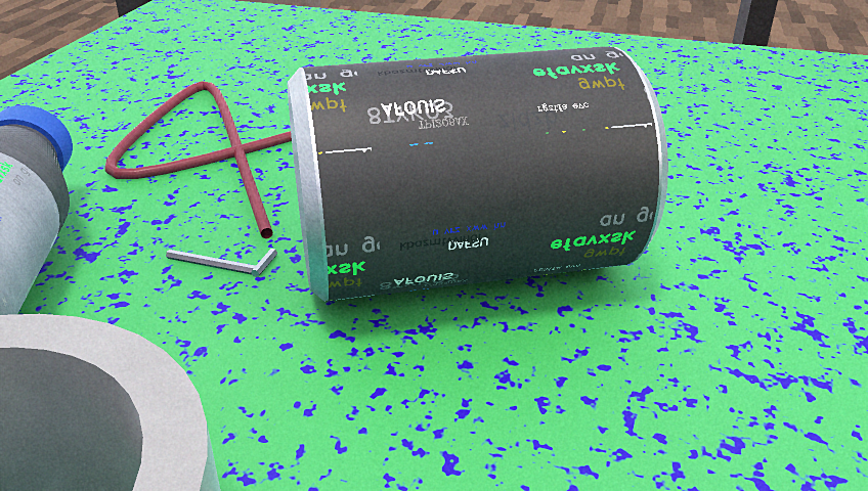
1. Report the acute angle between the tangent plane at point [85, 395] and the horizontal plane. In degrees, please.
90
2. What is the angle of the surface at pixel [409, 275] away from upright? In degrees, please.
25
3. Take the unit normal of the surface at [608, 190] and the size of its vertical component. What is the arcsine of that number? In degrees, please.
15
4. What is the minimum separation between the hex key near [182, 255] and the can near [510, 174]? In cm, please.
1.1
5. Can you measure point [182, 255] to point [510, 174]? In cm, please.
12.5
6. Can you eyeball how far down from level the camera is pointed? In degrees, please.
33
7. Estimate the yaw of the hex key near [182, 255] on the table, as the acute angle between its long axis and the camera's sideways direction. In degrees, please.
17
